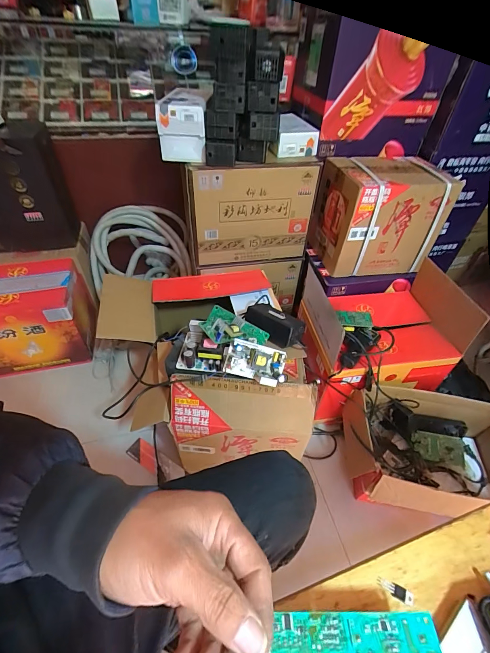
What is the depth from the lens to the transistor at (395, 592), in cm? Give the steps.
Opposite edges: (377, 580), (413, 602)
Real span across the line of sight ≈ 3.8 cm
Apparent span = √((413 - 377)² + (602 - 580)²) = 42 px
Focal length ≈ 310 px
Distance from the camera = focal length · real span / apparent span = 310 · 3.8 / 42 = 28.0 cm
